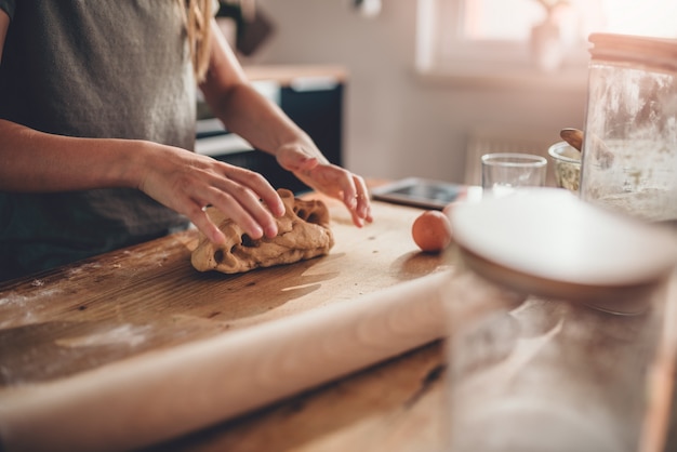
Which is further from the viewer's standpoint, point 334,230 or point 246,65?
point 246,65

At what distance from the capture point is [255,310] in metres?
0.74

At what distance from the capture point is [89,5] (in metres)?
1.09

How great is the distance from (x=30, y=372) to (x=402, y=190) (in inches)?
35.4

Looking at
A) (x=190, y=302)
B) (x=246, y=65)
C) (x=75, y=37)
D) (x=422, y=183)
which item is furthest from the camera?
(x=246, y=65)

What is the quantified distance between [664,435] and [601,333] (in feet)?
0.38

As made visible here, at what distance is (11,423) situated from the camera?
464 mm

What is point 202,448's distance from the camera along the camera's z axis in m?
0.50

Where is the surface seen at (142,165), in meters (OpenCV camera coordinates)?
(-0.28, -0.09, 0.85)

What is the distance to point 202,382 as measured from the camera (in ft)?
1.65

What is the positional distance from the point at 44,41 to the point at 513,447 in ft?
3.27

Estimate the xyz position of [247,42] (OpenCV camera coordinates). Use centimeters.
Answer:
(-50, -100, 327)

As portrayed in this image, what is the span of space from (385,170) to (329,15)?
2.89 feet

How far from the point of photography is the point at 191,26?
1208 millimetres

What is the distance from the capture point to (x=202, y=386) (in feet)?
1.64

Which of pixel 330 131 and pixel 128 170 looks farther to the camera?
pixel 330 131

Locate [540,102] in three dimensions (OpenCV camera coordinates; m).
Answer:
(0.92, -0.57, 2.74)

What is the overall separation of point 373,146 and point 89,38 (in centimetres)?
228

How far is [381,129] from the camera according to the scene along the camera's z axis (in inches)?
127

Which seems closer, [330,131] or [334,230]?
[334,230]

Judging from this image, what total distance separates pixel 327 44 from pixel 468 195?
7.07 feet

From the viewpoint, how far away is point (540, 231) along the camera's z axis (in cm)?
41

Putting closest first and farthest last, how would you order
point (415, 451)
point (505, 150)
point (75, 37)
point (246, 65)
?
1. point (415, 451)
2. point (75, 37)
3. point (505, 150)
4. point (246, 65)
